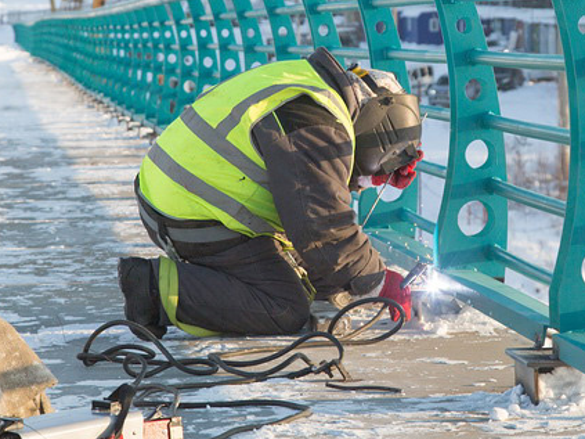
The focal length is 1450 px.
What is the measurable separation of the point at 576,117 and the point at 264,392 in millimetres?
1181

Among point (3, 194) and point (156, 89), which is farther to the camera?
point (156, 89)

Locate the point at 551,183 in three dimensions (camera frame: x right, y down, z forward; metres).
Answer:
(4.45, -0.62, 24.75)

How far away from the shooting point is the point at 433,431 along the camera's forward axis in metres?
3.65

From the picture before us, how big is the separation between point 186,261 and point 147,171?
1.13ft

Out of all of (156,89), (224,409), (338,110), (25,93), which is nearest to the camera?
(224,409)

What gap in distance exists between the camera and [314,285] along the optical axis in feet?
16.0

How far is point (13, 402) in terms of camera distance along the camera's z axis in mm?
3742

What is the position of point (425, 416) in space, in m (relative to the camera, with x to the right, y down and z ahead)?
(0.35, 0.52, 3.81)

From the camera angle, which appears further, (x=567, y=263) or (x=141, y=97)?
(x=141, y=97)

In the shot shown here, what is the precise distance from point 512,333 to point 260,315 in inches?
33.4

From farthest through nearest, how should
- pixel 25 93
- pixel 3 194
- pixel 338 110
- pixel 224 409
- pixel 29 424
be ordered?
pixel 25 93 → pixel 3 194 → pixel 338 110 → pixel 224 409 → pixel 29 424

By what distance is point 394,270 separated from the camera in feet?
17.1

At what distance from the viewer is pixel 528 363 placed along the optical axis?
3.84 m

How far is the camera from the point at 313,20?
674cm

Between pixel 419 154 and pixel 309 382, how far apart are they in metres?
1.07

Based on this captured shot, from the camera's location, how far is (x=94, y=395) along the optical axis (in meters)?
4.10

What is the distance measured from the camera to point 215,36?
10785 millimetres

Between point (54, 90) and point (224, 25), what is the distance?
15311mm

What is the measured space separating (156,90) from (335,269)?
926 cm

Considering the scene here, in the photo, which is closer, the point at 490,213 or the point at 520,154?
the point at 490,213

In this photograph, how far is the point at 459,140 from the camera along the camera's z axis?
4788 mm

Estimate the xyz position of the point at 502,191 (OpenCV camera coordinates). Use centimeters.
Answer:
(69, -9, 471)
